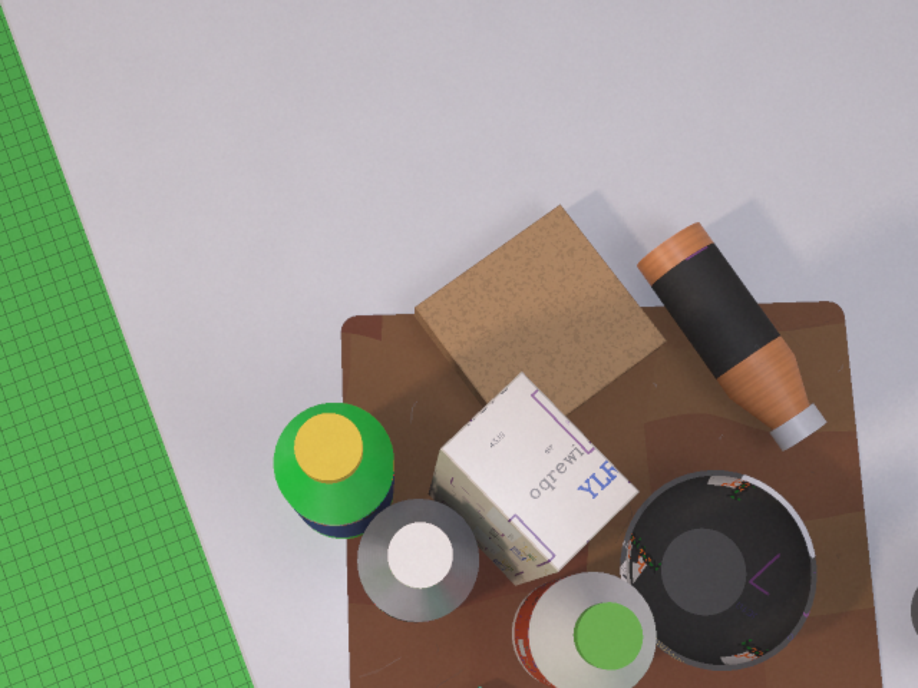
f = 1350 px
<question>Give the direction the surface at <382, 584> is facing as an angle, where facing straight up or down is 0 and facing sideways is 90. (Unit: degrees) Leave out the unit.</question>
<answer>61</answer>
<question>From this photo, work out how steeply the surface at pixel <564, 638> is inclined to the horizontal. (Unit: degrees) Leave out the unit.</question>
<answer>61</answer>
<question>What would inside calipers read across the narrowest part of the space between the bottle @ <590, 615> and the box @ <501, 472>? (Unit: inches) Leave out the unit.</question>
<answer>0.3</answer>
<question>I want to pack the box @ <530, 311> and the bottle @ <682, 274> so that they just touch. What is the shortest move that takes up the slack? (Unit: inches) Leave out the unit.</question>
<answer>0.5</answer>
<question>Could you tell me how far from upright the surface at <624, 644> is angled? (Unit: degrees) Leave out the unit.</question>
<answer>90</answer>
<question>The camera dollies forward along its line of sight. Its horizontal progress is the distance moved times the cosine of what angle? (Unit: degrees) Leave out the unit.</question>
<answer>78</answer>
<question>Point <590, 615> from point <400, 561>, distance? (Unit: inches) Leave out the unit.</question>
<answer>3.5</answer>
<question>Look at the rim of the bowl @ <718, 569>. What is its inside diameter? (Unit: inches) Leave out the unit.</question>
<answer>4.0</answer>
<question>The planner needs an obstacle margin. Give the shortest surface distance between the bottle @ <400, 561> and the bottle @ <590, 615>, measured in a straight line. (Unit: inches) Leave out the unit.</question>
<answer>1.3</answer>
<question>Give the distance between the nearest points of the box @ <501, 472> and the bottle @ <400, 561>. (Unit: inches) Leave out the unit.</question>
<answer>0.2</answer>
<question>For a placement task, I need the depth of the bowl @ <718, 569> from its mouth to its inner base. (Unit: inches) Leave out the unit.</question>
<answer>1.5</answer>
